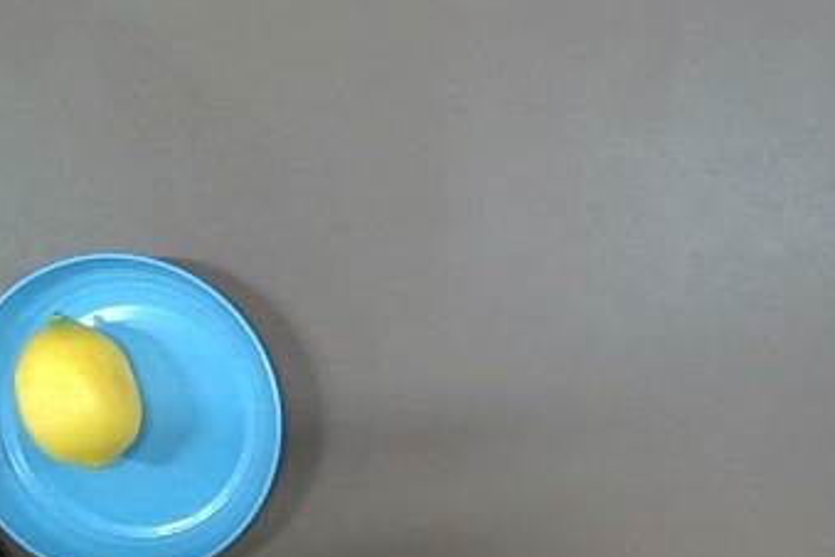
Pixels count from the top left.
Which one could be packed into the other's tight-fitting case, the blue plate seen at x=183, y=494 or the lemon?
the lemon

Hit the lemon from its left side, as seen in the image: would it move toward the picture's middle?
yes

Which would be easier to squeeze onto a nearly full shelf, the blue plate seen at x=183, y=494 or the lemon?
the lemon

